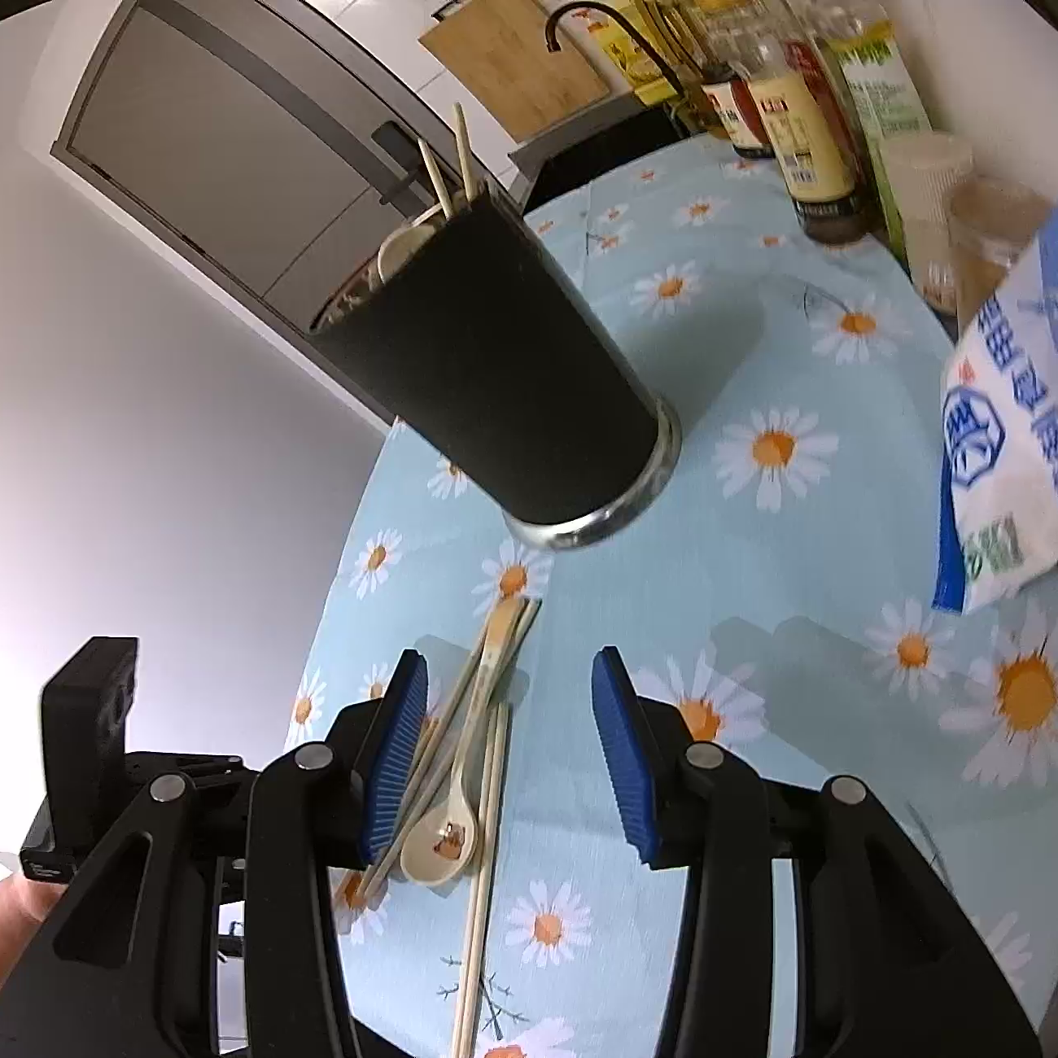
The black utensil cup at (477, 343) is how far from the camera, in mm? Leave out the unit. 178
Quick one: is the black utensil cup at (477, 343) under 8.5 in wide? yes
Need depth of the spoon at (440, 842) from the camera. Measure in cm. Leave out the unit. 21.1
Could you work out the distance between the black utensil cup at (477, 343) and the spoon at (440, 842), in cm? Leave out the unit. 22.6
